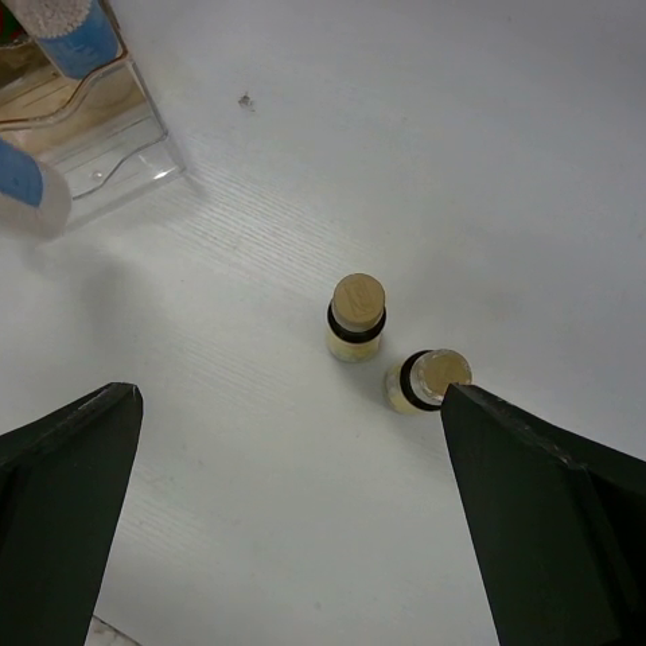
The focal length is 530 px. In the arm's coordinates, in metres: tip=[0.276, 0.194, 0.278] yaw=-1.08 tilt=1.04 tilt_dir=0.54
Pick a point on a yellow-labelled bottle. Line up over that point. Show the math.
Yellow-labelled bottle: pixel (357, 308)
Where the gripper would land: (325, 409)
Offset right in the image ≈ 0.023 m
Offset up in the image ≈ 0.050 m
Image right, in the arm's axes = (cos(yaw), sin(yaw)) = (cos(-1.08), sin(-1.08)) = (0.471, -0.882)
Image up, in the arm's axes = (-sin(yaw), cos(yaw)) = (0.882, 0.471)
Move = offset right × image right + offset up × image up = 0.023 × (0.471, -0.882) + 0.050 × (0.882, 0.471) = (0.055, 0.003) m
Goal = tip + move = (0.276, 0.194) + (0.055, 0.003) = (0.331, 0.197) m
Distance to move = √(0.055² + 0.003²) = 0.055 m
Lined up before moving (within 0.02 m)? 0.055 ≥ 0.02, so no
